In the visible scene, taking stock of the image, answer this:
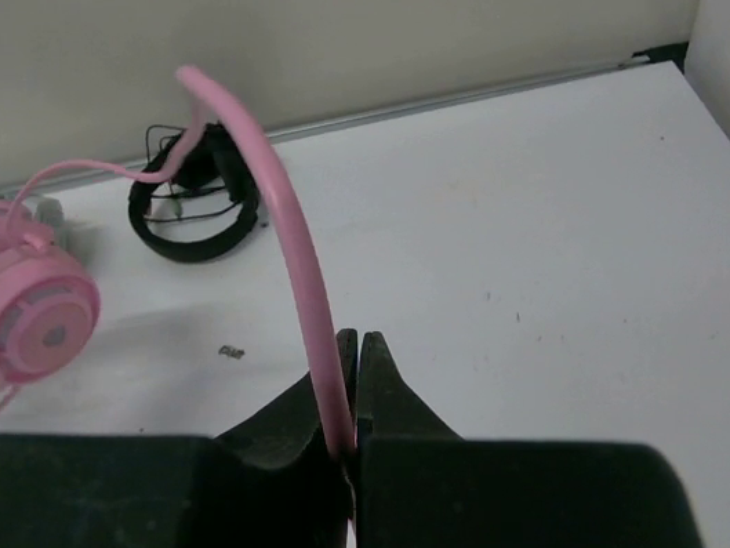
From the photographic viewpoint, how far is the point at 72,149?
788 mm

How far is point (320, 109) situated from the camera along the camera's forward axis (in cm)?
74.8

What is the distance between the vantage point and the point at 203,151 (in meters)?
0.655

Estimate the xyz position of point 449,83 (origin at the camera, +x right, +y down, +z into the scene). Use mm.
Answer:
(112, -254, 718)

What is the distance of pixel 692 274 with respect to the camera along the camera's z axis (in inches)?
19.20

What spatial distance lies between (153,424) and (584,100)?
1.989ft

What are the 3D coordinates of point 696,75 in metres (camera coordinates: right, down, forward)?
(0.415, -0.249, 0.660)

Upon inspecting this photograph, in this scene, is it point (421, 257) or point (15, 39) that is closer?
point (421, 257)

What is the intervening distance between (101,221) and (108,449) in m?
0.761

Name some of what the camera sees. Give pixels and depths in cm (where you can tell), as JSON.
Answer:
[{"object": "headphones", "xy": [31, 314], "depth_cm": 37.4}, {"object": "cable", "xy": [289, 238]}]

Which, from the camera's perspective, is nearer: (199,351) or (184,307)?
(199,351)

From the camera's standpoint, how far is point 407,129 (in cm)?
69.2

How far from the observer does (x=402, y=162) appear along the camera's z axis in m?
0.658

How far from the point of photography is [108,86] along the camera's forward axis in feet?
2.310

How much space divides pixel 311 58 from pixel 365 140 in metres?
0.121

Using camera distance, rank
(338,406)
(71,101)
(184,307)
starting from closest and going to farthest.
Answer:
1. (338,406)
2. (184,307)
3. (71,101)

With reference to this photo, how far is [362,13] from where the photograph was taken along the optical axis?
636 millimetres

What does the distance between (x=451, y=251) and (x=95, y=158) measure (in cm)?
56.3
